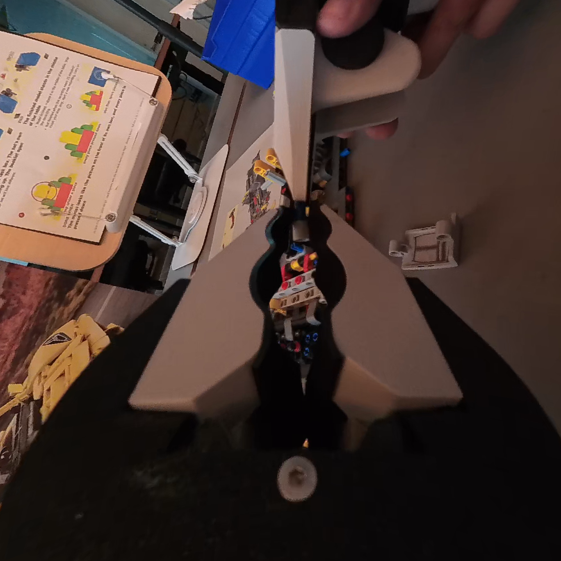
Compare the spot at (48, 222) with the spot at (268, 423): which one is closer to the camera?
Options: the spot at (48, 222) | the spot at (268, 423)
the spot at (268, 423)

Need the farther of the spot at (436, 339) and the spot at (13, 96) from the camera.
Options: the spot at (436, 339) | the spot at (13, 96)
the spot at (13, 96)

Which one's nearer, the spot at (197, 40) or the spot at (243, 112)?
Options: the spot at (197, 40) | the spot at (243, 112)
the spot at (243, 112)

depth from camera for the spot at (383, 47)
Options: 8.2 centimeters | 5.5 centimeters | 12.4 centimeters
12.4 centimeters

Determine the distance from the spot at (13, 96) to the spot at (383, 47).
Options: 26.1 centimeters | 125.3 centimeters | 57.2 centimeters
57.2 centimeters

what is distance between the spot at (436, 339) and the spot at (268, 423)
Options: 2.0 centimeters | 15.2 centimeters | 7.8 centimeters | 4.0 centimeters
7.8 centimeters

